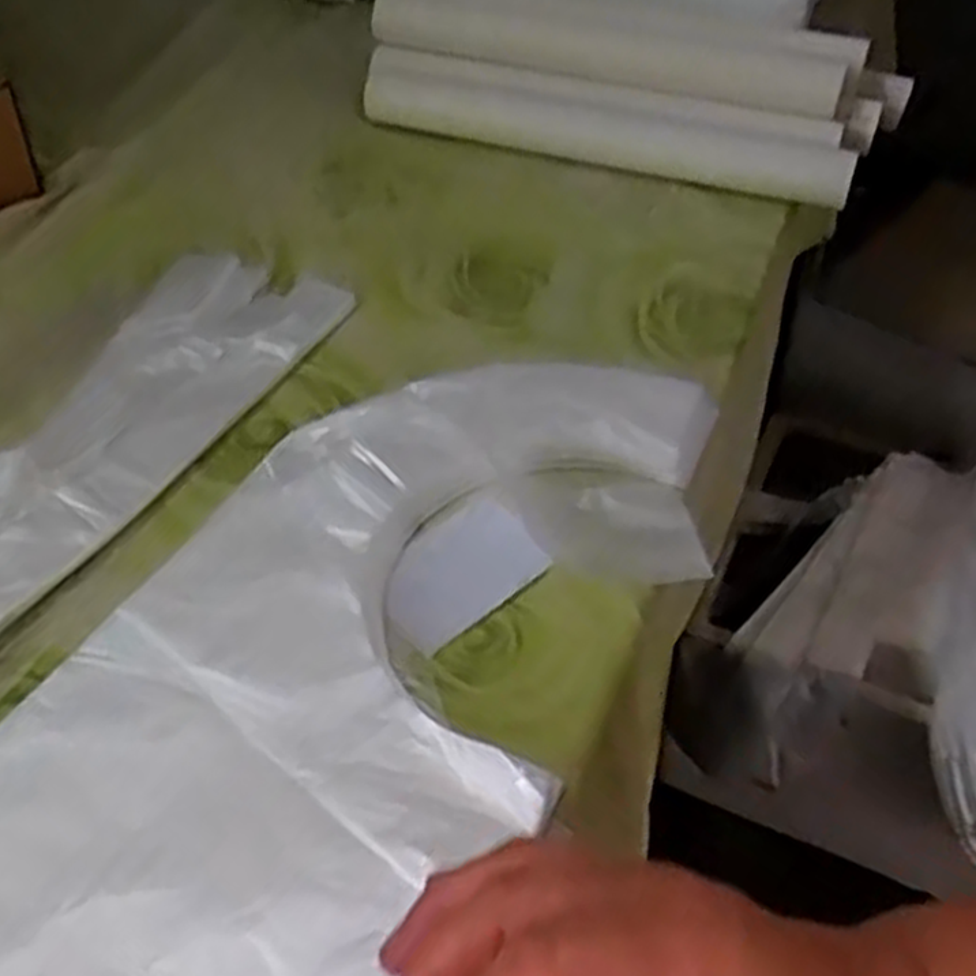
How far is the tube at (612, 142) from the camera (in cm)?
77.9
